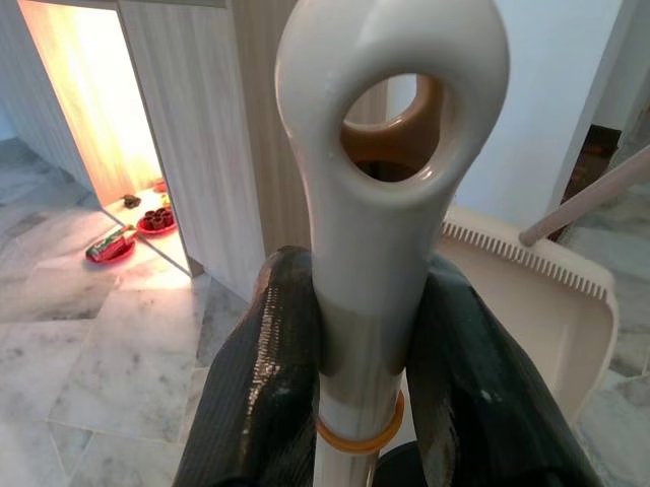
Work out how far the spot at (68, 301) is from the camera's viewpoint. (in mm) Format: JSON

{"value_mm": 1198}

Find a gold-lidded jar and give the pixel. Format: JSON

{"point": null}

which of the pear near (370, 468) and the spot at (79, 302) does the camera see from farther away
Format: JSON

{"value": null}

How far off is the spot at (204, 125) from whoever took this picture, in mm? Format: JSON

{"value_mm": 831}

